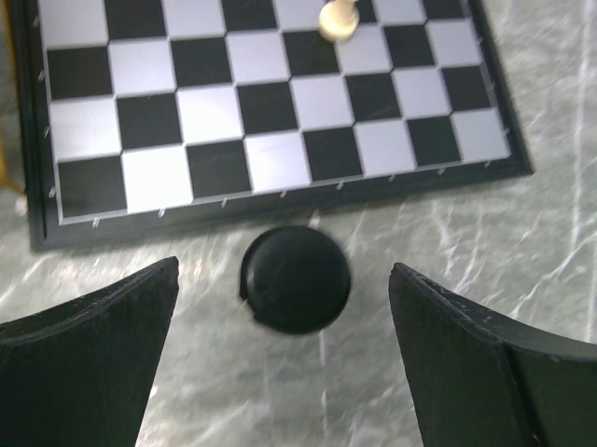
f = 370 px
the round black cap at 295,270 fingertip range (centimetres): 2.1
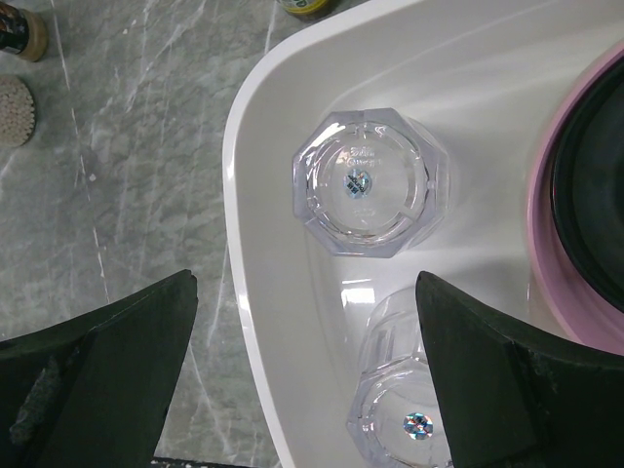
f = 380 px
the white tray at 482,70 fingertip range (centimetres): 16.2
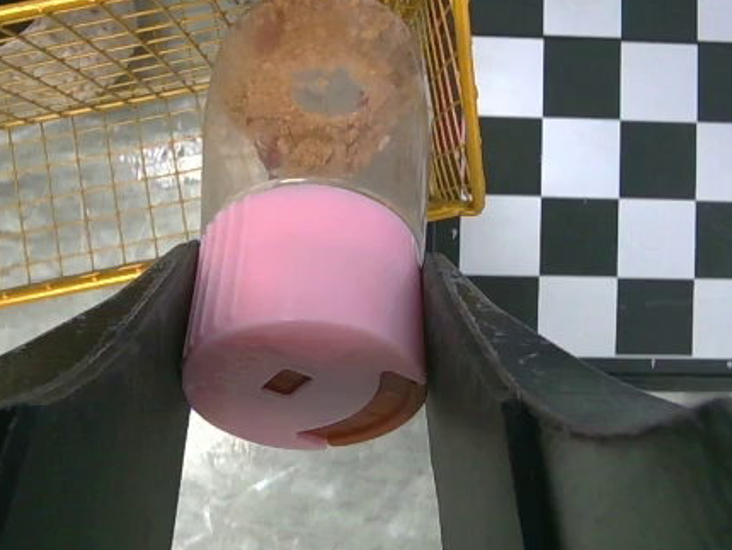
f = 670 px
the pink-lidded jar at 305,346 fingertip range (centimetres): 3.4
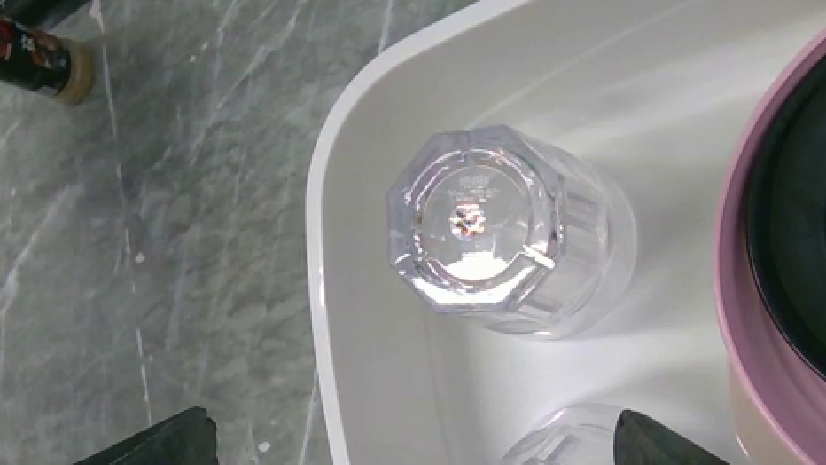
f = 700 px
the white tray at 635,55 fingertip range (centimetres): 19.8
